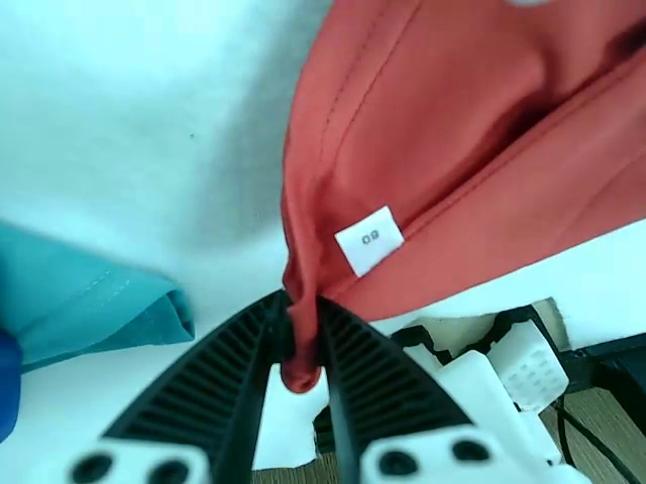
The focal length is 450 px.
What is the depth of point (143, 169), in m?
0.136
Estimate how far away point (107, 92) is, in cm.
12.1
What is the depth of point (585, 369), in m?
0.265
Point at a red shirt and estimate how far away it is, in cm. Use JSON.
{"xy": [443, 130], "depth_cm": 14.0}
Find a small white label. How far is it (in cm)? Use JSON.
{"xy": [367, 240], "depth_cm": 15.2}
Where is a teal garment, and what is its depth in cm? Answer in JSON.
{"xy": [85, 304], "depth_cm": 14.3}
